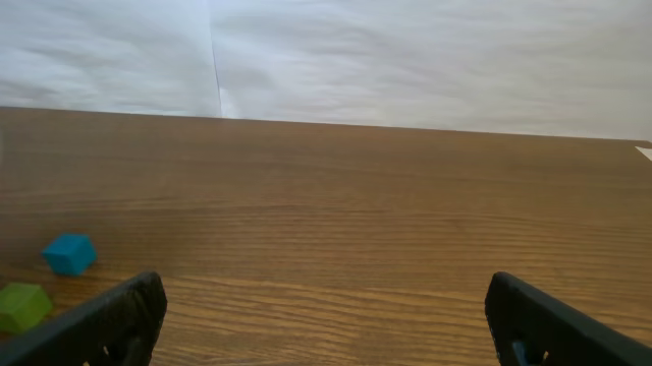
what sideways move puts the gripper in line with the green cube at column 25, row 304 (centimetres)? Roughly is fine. left: 23
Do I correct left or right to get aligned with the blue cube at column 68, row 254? left
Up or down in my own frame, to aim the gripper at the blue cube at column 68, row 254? down
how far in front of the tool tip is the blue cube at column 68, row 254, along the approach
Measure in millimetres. 159
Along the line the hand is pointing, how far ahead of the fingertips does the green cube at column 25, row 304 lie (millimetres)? 104
